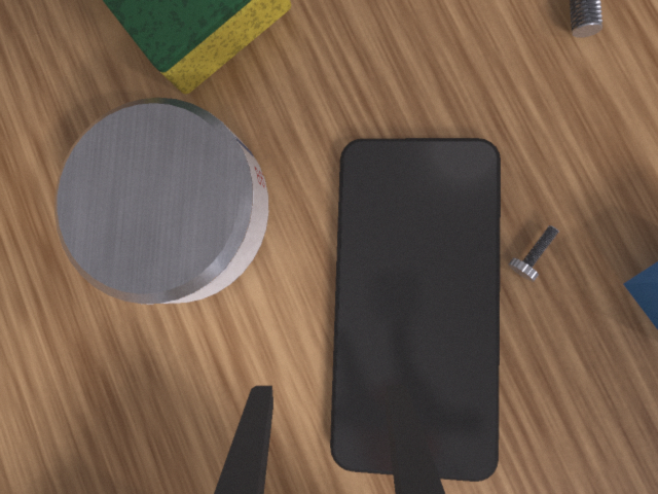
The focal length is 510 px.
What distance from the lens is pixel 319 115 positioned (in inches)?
9.28

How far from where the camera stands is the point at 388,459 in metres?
0.210

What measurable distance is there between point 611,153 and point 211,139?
167 mm

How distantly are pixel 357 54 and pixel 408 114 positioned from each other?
0.037 metres

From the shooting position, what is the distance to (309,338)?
0.227 m

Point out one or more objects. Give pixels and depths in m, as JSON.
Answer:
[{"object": "bolt", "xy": [534, 255], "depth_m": 0.211}, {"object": "can", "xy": [160, 203], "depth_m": 0.204}, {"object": "phone", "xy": [418, 301], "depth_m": 0.214}]

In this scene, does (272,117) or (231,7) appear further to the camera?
(272,117)

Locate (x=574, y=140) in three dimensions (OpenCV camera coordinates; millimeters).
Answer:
(105, -46, 220)

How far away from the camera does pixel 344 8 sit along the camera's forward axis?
0.783 feet

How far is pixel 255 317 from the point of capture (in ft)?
0.758

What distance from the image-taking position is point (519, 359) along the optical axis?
0.215 meters

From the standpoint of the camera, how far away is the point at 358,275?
0.717 feet

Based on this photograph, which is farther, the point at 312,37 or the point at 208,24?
the point at 312,37

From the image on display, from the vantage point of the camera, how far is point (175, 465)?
230 millimetres

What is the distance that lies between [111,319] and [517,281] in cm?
18.3

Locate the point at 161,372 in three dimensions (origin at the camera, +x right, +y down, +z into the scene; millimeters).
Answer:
(-76, 57, 234)

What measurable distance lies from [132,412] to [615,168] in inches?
9.34
